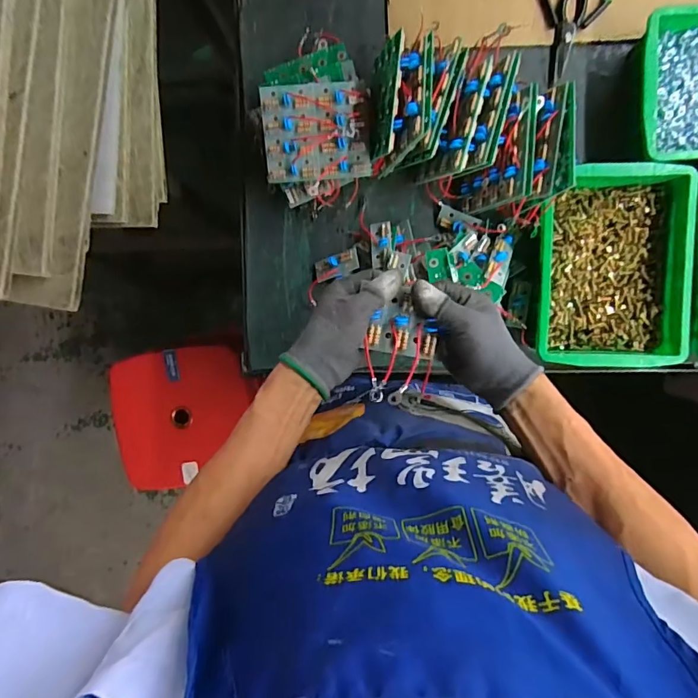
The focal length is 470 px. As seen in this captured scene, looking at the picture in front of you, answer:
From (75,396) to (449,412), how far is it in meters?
1.471

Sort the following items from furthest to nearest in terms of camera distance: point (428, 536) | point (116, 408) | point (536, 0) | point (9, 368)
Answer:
point (9, 368) → point (116, 408) → point (536, 0) → point (428, 536)

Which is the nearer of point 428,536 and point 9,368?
point 428,536

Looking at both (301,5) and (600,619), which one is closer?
(600,619)

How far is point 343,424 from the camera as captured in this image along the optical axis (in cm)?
47.2

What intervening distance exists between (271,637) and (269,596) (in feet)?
0.099

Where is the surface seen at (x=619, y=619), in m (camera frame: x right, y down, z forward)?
(0.132, 0.132, 0.232)

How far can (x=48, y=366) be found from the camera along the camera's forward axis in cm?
154.4

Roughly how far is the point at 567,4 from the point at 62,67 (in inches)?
24.53

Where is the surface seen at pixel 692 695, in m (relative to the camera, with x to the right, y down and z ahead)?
(0.143, 0.144, 0.197)

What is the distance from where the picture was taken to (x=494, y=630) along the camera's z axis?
0.640ft

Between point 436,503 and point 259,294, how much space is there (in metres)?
0.481

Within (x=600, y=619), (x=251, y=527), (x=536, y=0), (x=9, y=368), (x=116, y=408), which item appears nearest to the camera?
(x=600, y=619)

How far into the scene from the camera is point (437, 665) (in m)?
0.177

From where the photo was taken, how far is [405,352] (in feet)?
1.501

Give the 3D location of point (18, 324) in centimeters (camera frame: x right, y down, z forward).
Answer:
(-108.4, -8.1, 155.4)

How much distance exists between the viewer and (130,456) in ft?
3.264

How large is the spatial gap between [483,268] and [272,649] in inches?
21.24

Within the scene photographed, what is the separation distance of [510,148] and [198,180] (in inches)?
49.92

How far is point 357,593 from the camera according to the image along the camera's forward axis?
0.216 m

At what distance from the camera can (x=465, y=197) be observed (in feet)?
2.128

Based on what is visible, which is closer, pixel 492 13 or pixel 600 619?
pixel 600 619

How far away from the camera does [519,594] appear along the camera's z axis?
230 millimetres
